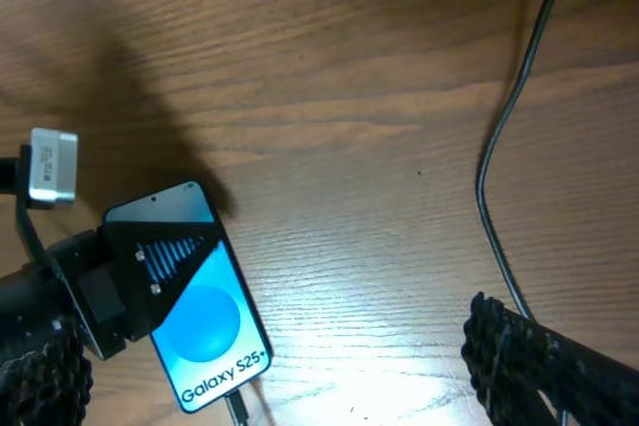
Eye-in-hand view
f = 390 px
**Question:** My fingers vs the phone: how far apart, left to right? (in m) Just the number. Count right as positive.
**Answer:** -0.036

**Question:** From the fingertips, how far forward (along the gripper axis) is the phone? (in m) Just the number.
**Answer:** 0.127

